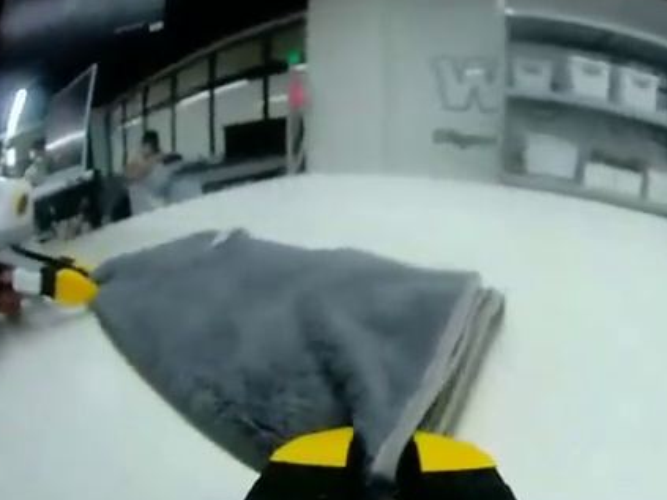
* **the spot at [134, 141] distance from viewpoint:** 15.8 feet.
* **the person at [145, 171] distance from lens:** 8.8 feet.
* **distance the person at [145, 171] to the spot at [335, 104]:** 6.0 feet.
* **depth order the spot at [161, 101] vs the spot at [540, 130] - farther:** The spot at [161, 101].
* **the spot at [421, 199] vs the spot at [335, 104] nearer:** The spot at [421, 199].
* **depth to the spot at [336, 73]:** 9.1 feet.
